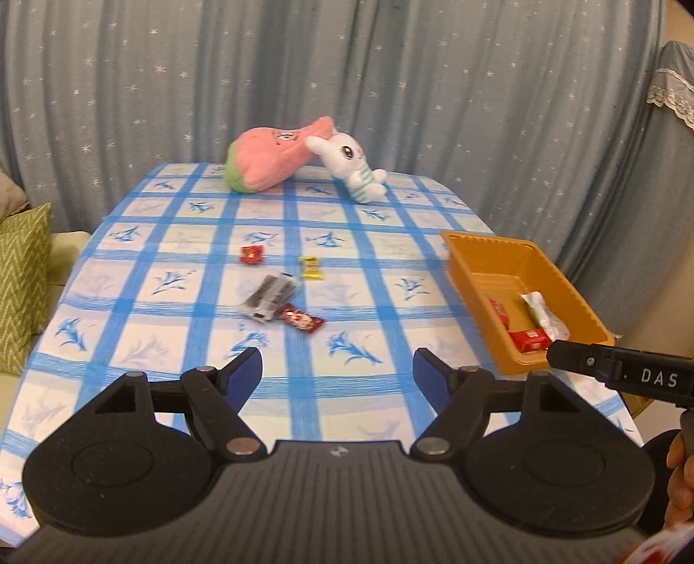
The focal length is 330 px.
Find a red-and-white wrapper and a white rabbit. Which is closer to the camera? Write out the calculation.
Red-and-white wrapper: at (302, 320), depth ≈ 37.6 cm
White rabbit: at (351, 163), depth ≈ 61.2 cm
Depths: 37.6 < 61.2
Closer to the camera: red-and-white wrapper
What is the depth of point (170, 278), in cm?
41.2
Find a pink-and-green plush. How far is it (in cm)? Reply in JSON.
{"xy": [269, 156], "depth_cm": 58.7}
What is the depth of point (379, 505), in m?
0.045
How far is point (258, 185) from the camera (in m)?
0.576
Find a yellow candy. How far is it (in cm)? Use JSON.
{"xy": [311, 267], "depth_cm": 47.0}
